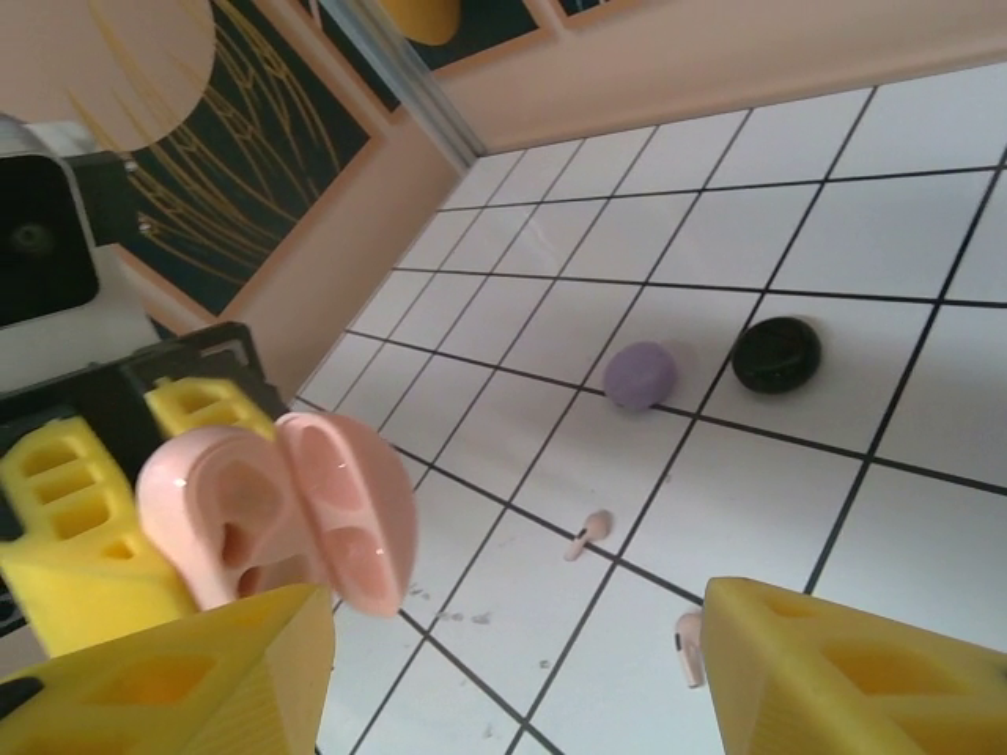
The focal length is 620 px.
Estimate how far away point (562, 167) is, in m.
0.681
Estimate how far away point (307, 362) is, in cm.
79.0
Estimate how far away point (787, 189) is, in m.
0.449
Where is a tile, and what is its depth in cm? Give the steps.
Position in the image: (881, 206)
Edge pixels: (803, 229), (961, 239)
Apparent size = sqrt((961 - 803)^2 + (239 - 229)^2) = 158 px
Real size: about 9.1 cm
Depth = focal length * real size / apparent size = 620 * 9.1 / 158 = 35.7 cm
